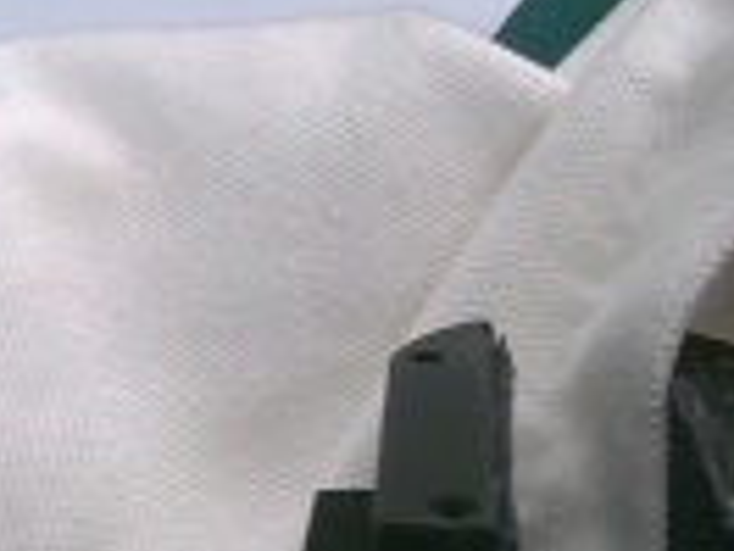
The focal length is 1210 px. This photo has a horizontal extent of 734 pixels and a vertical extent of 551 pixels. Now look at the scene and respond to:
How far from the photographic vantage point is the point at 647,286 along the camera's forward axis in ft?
0.338

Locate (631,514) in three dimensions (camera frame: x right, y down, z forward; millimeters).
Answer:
(23, 21, 102)

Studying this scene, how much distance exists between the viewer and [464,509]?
8.0 cm

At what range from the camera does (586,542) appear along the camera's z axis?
4.12 inches

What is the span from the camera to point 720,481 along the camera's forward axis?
8.1 cm

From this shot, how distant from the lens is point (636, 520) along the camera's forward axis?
0.334 ft

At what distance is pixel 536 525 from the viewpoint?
0.107 m

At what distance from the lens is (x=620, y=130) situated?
11.1cm

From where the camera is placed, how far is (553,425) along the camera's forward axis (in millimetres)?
109

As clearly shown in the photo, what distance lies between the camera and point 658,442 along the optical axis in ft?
0.326
